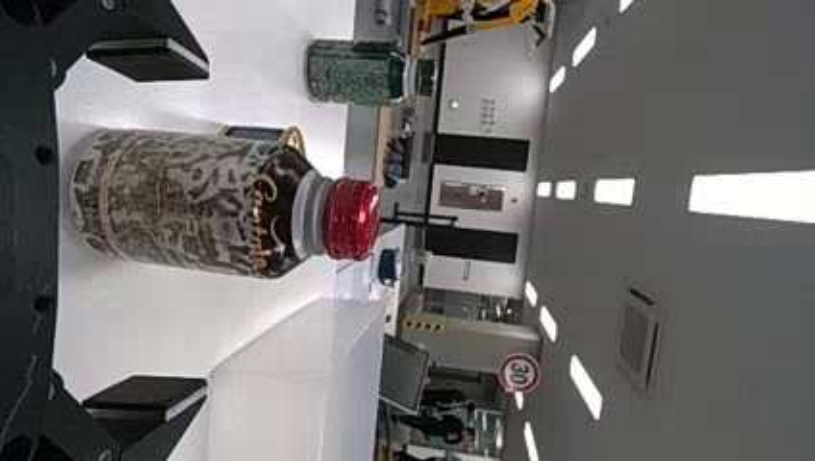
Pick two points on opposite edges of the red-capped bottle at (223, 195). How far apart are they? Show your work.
Physical size ~ 6.1 cm
Edges: (216, 271), (230, 137)
Apparent size = sqrt((230 - 216)**2 + (271 - 137)**2) = 135 px
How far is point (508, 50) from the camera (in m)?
9.396
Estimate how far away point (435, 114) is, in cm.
976.2
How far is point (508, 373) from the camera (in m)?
4.741
